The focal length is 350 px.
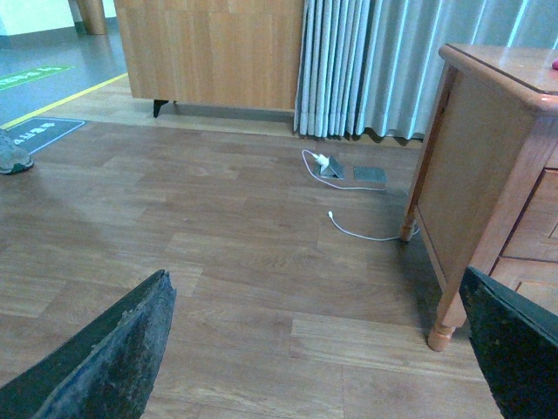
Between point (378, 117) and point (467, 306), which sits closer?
point (467, 306)

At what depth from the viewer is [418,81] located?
153.4 cm

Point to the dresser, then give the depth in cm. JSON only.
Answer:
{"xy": [488, 175], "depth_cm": 53.8}

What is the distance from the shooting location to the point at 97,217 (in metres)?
1.08

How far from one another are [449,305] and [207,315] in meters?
0.51

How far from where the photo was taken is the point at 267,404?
62.1 cm

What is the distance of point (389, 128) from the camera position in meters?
1.70

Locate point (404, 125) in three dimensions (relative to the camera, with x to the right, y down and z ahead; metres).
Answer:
(0.609, -0.430, 1.677)

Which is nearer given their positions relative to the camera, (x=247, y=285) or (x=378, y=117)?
(x=247, y=285)

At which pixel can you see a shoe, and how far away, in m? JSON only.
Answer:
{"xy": [10, 157], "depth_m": 1.278}

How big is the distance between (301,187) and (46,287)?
33.02 inches

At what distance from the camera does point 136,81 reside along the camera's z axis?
1776 mm

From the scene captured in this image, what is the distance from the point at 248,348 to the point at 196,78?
1428 mm

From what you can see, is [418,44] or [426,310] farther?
[418,44]

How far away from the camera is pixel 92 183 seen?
1251 millimetres

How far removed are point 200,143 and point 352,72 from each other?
29.51 inches

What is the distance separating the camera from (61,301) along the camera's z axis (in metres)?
0.81

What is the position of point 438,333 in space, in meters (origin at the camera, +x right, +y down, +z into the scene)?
(0.322, 0.241, 0.696)

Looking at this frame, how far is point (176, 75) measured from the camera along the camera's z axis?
5.672 feet
